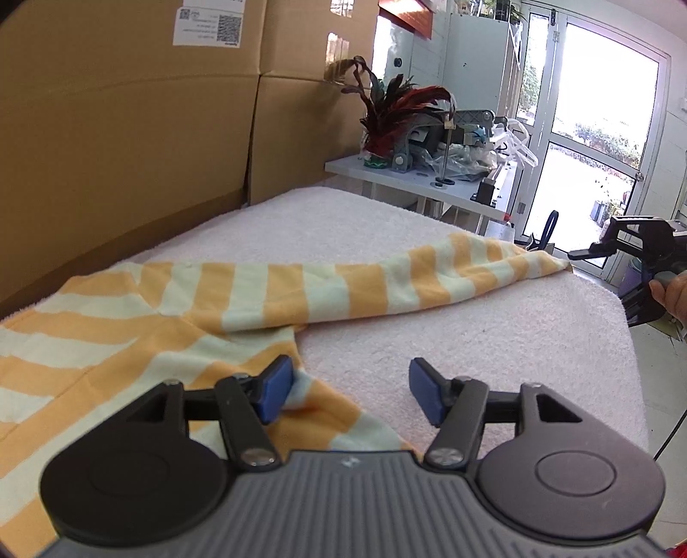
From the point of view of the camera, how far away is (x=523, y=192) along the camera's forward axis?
6.284ft

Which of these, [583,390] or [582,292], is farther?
[582,292]

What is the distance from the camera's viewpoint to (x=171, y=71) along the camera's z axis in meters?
0.19

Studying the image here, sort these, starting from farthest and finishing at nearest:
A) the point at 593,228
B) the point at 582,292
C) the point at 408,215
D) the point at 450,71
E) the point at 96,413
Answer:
1. the point at 593,228
2. the point at 450,71
3. the point at 408,215
4. the point at 582,292
5. the point at 96,413

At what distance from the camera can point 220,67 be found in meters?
0.23

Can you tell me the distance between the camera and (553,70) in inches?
53.66

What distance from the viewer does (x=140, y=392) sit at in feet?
0.42

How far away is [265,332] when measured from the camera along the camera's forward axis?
17.0 cm

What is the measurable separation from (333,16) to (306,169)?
0.792 feet

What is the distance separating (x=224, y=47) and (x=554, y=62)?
83.59 inches

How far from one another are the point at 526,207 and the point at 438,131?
1.86 m

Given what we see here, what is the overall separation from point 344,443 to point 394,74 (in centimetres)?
75.6

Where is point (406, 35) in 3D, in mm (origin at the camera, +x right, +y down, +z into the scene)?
(127, -605, 586)

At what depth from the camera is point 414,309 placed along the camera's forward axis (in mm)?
207

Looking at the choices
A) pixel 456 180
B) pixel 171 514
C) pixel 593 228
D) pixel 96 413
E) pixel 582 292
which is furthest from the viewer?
pixel 593 228

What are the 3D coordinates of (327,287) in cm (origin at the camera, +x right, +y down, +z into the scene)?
(-1.5, -0.1, 18.8)

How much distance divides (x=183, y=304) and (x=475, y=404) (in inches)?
7.11

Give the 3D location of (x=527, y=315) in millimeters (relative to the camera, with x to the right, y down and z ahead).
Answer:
(133, 20, 219)

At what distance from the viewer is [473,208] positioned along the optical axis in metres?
0.41

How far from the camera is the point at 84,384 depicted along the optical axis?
12.1cm

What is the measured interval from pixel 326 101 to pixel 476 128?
27.7 cm

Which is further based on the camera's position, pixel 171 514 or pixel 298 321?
pixel 298 321

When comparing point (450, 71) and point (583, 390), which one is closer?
point (583, 390)
